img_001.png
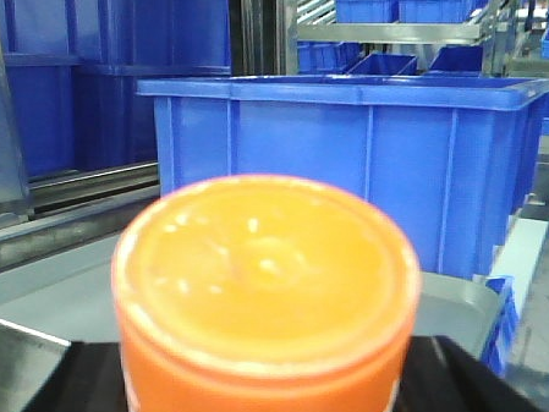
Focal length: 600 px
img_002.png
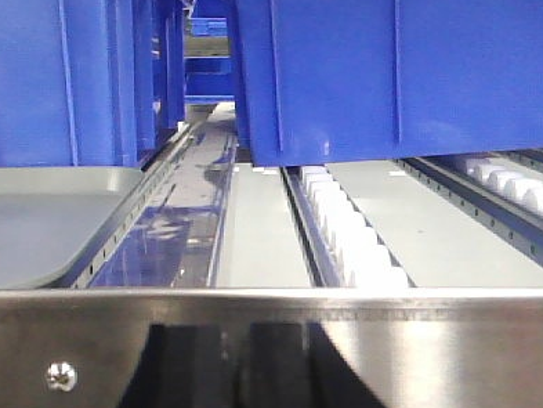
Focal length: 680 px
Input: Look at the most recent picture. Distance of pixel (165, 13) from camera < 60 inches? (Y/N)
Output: Y
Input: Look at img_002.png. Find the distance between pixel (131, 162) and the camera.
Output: about 19.1 inches
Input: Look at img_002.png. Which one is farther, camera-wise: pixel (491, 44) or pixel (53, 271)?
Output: pixel (491, 44)
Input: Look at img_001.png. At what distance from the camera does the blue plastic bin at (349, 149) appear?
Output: about 21.1 inches
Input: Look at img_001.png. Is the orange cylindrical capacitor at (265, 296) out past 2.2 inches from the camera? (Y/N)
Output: Y
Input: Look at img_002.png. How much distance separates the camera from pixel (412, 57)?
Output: about 23.2 inches
